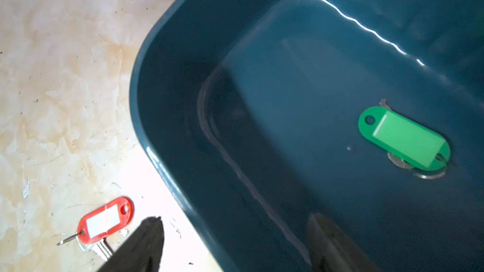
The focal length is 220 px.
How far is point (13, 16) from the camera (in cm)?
27.5
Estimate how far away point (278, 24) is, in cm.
17.6
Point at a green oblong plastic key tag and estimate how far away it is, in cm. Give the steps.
Location: (395, 133)
Edge pixels: (395, 155), (413, 121)
Span in the image = √((413 - 395)² + (155 - 121)²) = 38 px
Real span ≈ 2.2 cm
Depth = focal length × real span / span in the image = 220 × 2.2 / 38 = 12.7 cm
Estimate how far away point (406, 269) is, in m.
0.123
